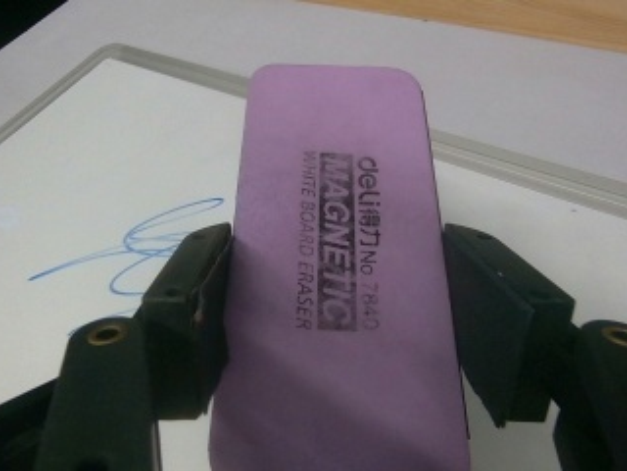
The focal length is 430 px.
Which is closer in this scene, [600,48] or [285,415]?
[285,415]

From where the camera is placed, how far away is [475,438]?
0.146 meters

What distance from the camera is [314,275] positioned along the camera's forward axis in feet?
0.298

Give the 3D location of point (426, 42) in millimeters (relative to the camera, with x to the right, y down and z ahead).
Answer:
(75, -129, 288)

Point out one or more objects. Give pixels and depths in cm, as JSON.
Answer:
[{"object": "eraser", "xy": [334, 265], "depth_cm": 9.2}, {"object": "scribble", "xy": [134, 244], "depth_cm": 22.5}]

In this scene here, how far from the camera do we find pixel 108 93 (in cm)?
31.6

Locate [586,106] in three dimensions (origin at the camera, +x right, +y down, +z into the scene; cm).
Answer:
(14.3, -6.8, 22.9)

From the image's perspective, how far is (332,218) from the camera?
0.096 metres

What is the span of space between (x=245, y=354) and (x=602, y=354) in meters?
0.059

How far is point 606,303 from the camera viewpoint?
163 millimetres

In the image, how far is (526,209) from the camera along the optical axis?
191 millimetres

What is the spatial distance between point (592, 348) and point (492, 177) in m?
0.152

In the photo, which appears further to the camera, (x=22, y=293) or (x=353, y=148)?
(x=22, y=293)

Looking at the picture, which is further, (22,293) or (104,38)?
(104,38)

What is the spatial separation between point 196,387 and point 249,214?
0.131 feet

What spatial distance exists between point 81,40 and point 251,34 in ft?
0.616

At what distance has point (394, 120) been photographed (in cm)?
11.4

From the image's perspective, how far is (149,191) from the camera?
246mm
